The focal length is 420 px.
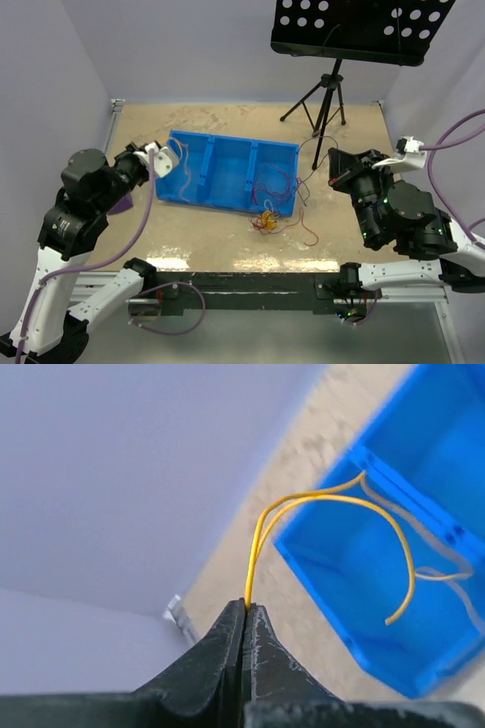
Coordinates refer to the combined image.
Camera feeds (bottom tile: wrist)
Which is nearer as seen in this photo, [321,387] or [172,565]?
[321,387]

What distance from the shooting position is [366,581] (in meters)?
0.54

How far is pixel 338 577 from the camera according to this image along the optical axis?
0.54 meters

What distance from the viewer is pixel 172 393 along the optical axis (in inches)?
25.62

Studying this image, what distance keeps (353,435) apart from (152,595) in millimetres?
489

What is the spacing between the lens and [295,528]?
51.3 cm

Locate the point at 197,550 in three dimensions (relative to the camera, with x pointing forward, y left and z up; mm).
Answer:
(825, 88, -9)

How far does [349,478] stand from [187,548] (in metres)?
0.41

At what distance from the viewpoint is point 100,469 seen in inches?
26.12

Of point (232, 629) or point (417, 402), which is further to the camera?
point (417, 402)

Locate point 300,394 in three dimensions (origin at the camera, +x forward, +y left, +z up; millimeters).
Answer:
(728, -104, 270)

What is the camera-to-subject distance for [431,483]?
1.653 ft

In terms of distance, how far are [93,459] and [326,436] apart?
367 mm

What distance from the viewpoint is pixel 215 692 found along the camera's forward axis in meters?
0.07

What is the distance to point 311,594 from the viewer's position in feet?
1.51

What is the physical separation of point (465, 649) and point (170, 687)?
388mm

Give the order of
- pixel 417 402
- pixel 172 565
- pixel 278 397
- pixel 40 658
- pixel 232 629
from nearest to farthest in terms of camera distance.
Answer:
pixel 232 629, pixel 417 402, pixel 40 658, pixel 278 397, pixel 172 565

